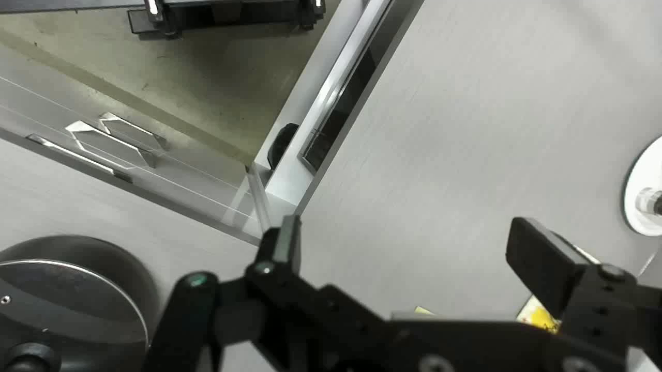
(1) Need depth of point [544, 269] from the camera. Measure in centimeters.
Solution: ~13.5 cm
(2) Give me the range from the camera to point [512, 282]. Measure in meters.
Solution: ~0.784 m
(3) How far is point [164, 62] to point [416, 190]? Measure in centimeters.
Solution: ~114.8 cm
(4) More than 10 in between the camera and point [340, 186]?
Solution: yes
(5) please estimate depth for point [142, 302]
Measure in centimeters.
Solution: ~50.2 cm
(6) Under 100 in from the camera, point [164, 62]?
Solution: yes
